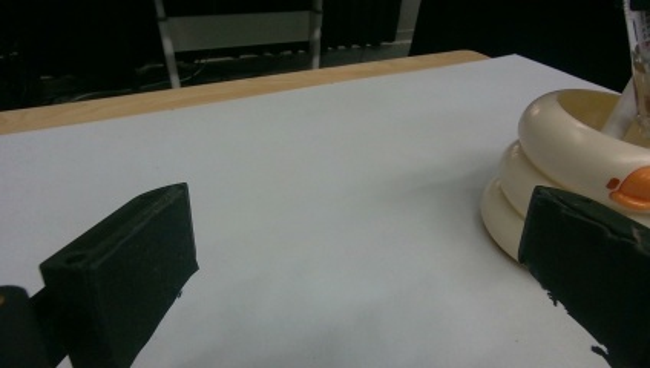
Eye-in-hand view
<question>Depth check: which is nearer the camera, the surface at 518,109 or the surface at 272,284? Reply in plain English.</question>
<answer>The surface at 518,109 and the surface at 272,284 differ in depth, and the closer of them is the surface at 272,284.</answer>
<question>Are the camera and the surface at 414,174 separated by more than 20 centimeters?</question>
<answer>Yes.</answer>
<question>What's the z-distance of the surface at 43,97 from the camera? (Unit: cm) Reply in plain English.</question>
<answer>The camera depth at the surface at 43,97 is 155.9 centimeters.</answer>
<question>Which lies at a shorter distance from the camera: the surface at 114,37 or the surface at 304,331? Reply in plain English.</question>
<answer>Of the surface at 114,37 and the surface at 304,331, the one in front from the camera's view is the surface at 304,331.</answer>
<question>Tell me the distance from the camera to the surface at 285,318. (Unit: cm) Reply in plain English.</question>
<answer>From where the picture was taken, the surface at 285,318 is about 18.4 centimeters away.</answer>
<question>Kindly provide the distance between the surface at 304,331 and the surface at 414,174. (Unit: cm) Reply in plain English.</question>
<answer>Going straight from the surface at 304,331 to the surface at 414,174 covers 17.5 centimeters.</answer>
